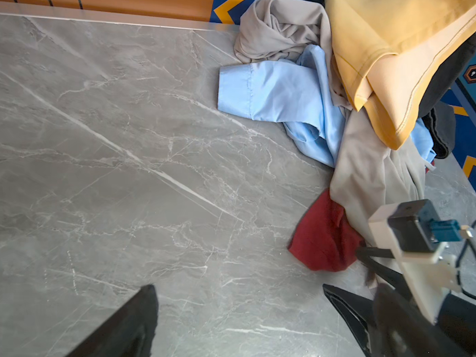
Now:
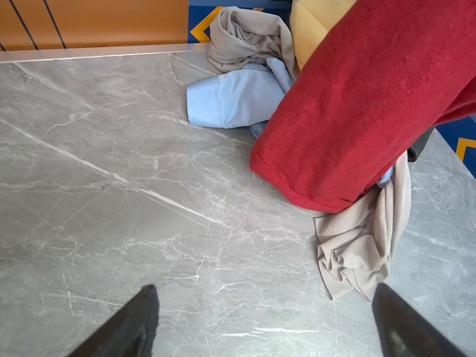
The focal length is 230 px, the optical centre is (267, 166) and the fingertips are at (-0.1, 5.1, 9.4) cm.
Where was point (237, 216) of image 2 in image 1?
[249, 210]
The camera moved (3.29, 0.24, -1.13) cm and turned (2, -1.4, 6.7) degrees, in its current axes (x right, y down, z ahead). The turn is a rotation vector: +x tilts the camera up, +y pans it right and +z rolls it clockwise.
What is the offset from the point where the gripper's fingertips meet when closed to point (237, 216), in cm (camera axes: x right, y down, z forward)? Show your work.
Match in image 1: (249, 210)
Lens distortion: small
With the camera's turn undone = (249, 210) rotated by (-2, 1.4, -6.7) degrees = (260, 220)
Disparity in x = 260 − 237 = 23 px
Pixels from centre = 260 − 267 = -7 px
Depth = (focal length × move right − pixels from centre × move ahead) / disparity = (230 × 3.29 − (-7) × (-1.13)) / 23 = (756.7 − 7.91) / 23 = 748.79 / 23 = 32.6 cm
Right of the camera ≈ -4.3 cm
Down from the camera ≈ 6.6 cm
From the fingertips = (right, down, depth) − fingertips = (-4.3, 6.6, 32.6) − (-0.1, 5.1, 9.4) = (-4.2, 1.5, 23.2) cm
Would the fingertips close on that exact spot? no
